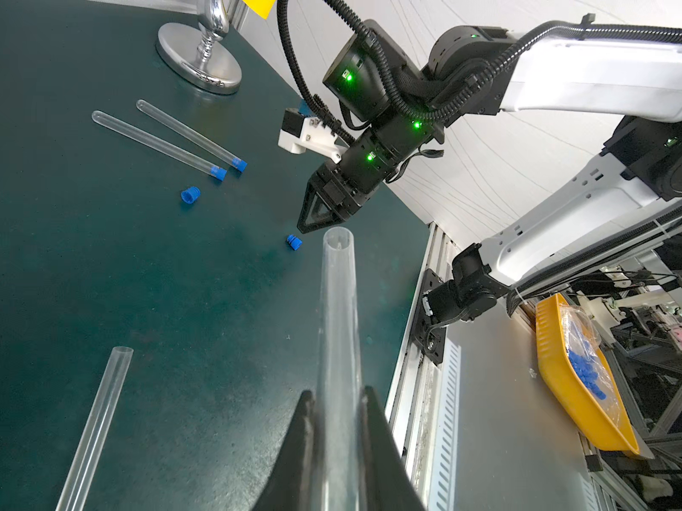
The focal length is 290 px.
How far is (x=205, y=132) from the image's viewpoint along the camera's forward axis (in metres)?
0.446

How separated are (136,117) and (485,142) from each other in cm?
68.3

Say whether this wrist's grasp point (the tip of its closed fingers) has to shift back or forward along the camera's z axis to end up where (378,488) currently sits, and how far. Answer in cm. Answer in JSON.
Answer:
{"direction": "back", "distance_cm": 3.6}

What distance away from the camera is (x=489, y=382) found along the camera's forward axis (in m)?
0.563

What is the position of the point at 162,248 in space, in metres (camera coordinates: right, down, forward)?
(-0.199, -0.008, 0.314)

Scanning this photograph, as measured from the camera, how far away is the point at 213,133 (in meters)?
0.456

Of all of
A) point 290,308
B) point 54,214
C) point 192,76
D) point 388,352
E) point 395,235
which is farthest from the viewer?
point 395,235

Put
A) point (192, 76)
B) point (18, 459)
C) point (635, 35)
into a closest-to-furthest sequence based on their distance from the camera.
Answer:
point (18, 459)
point (635, 35)
point (192, 76)

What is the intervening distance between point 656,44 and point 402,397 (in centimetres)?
43.1

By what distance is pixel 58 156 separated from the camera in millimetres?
294

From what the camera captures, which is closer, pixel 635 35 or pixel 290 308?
pixel 635 35

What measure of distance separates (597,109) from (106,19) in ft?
2.237

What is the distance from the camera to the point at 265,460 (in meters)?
0.275

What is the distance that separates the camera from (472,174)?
71.1cm

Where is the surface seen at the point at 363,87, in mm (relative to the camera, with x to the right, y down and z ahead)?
(20, -145, 260)

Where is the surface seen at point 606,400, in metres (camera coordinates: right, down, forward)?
(0.593, 0.303, 0.670)

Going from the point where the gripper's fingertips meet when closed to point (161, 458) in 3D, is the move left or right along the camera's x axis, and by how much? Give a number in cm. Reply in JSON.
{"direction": "left", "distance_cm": 14.1}

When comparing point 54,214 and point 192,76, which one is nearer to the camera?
point 54,214

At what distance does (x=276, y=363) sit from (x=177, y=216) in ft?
0.668

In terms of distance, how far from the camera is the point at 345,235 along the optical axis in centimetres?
14.2

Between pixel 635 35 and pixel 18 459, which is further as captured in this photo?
pixel 635 35

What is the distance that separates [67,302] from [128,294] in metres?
0.044

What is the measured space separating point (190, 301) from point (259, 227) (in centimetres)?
14.5

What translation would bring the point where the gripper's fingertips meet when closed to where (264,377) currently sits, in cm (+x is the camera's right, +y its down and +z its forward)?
(-8.0, 7.6, 21.5)

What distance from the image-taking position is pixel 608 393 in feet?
2.278

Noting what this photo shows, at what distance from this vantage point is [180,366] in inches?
10.61

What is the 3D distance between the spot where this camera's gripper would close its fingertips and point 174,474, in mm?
220
